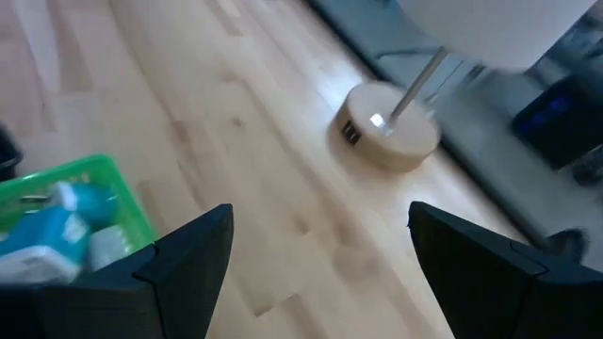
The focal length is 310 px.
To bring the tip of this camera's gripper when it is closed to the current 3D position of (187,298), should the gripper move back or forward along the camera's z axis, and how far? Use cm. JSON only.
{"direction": "back", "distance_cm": 3.8}

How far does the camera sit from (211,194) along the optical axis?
30.1 cm

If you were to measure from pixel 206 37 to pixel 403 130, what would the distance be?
1.017ft

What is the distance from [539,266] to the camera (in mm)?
62

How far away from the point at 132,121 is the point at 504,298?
345 millimetres

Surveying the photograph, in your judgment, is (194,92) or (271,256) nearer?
(271,256)

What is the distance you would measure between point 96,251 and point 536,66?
3.41 m

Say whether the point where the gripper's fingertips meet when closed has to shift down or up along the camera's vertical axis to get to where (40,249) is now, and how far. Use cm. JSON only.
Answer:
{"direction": "down", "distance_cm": 2.7}

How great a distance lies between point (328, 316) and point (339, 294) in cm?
2.4

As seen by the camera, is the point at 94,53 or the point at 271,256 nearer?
the point at 271,256

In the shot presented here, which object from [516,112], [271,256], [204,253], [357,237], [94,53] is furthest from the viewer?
[516,112]

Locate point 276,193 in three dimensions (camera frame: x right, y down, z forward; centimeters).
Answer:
(-2.5, 2.8, 32.6)

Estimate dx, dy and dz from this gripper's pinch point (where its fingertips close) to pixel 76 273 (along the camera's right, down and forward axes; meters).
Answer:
(-0.150, 0.048, 0.081)

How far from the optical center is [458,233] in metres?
0.08

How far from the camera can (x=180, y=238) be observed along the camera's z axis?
0.08m

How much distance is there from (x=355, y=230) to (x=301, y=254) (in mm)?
71

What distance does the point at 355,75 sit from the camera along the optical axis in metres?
0.52

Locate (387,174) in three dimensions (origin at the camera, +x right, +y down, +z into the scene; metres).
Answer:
(0.114, 0.010, 0.400)

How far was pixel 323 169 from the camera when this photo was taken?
1.209 ft

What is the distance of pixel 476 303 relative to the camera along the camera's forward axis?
7.4cm

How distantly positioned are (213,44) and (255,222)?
282mm

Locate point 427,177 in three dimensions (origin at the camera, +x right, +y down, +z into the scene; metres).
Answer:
(0.175, 0.014, 0.422)

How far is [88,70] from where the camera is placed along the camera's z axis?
34.0 centimetres

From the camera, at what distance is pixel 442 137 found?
46.6 cm

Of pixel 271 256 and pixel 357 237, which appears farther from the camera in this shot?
pixel 357 237

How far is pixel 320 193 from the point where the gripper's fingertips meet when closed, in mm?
236

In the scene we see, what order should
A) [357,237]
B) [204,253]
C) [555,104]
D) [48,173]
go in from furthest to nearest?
[555,104], [357,237], [48,173], [204,253]
